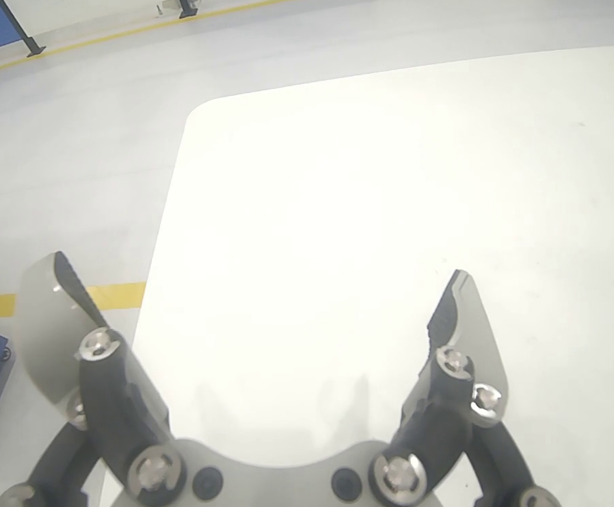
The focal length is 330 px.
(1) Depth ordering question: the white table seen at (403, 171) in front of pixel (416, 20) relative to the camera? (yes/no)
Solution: Yes.
